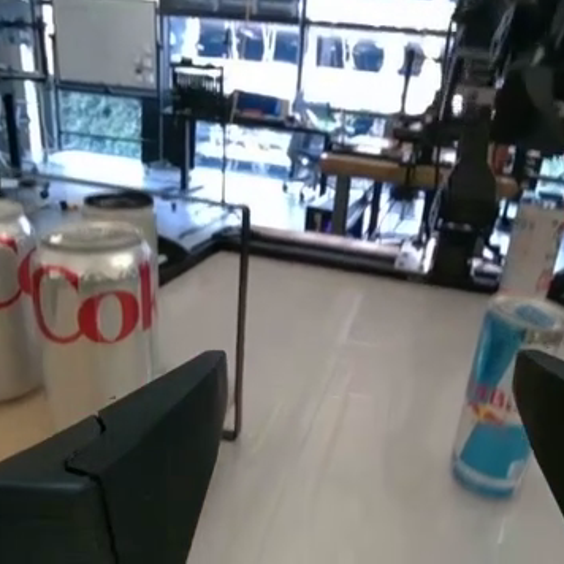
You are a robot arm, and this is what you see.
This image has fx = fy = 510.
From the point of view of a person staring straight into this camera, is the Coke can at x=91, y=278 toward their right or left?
right
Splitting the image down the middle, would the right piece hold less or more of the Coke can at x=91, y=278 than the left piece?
less
